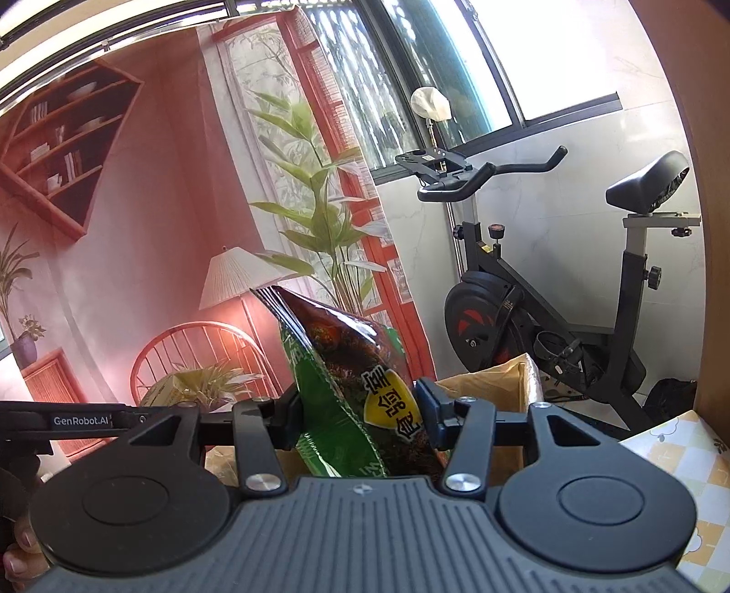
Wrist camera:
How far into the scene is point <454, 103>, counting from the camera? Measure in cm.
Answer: 142.5 centimetres.
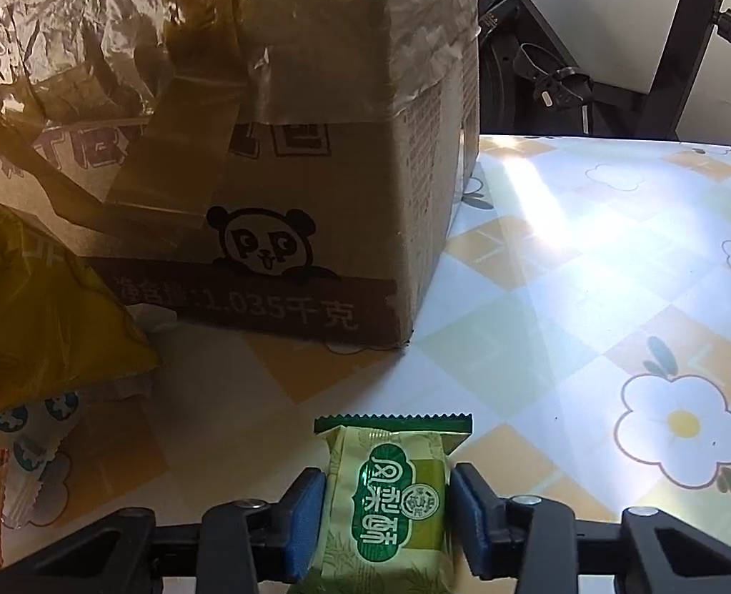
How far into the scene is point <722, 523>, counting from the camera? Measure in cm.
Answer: 13.5 centimetres.
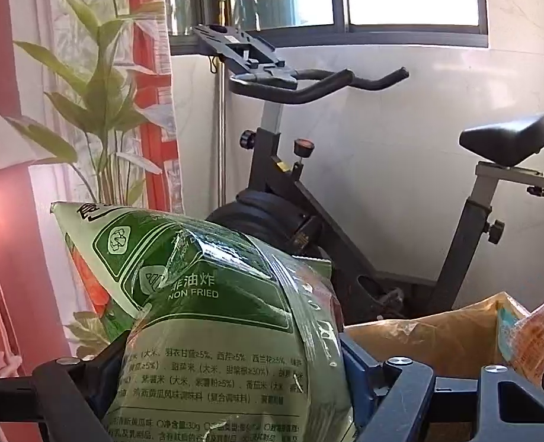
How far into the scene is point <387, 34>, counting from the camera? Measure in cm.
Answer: 126.6 centimetres.
